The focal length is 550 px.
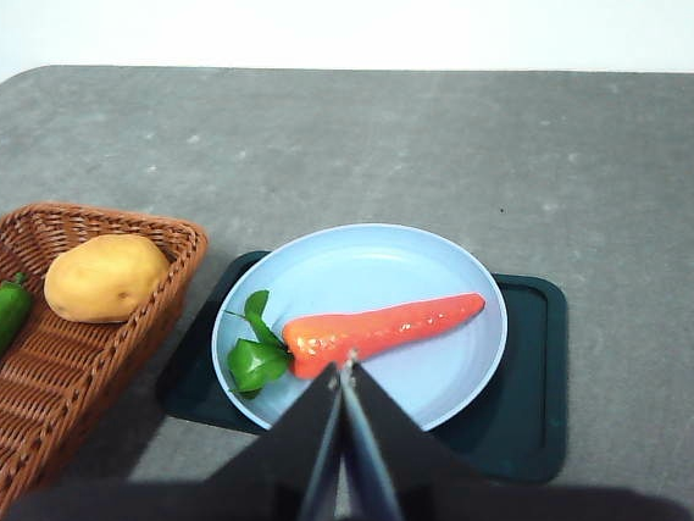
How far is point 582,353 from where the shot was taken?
368 mm

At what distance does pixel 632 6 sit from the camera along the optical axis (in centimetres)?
60.8

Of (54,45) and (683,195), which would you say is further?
(54,45)

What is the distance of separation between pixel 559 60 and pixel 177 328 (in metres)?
0.542

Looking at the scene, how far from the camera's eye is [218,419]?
1.175ft

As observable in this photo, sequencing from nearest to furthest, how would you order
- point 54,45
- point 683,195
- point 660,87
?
1. point 683,195
2. point 660,87
3. point 54,45

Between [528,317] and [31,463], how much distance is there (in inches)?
12.51

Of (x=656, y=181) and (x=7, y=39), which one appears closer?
(x=656, y=181)

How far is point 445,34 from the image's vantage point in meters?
0.688

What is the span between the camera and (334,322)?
1.163 feet

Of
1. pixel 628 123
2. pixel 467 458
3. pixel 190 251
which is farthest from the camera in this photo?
pixel 628 123

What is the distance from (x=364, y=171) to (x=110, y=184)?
28.1cm

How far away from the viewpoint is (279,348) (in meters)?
0.353

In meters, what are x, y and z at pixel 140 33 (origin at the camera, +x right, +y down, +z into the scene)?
(-0.306, -0.337, 0.825)

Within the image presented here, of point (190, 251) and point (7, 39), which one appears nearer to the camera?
point (190, 251)

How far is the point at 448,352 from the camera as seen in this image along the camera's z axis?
0.370 m

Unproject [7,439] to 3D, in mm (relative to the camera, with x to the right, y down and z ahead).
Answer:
(-221, 117, 355)

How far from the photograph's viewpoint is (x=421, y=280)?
1.367 ft

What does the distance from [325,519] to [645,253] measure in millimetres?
408

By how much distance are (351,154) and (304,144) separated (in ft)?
0.204

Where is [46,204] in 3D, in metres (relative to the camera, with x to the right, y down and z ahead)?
(-0.256, -0.048, 0.470)

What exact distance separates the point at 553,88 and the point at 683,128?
5.89 inches

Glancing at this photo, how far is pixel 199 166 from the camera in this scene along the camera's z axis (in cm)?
61.1
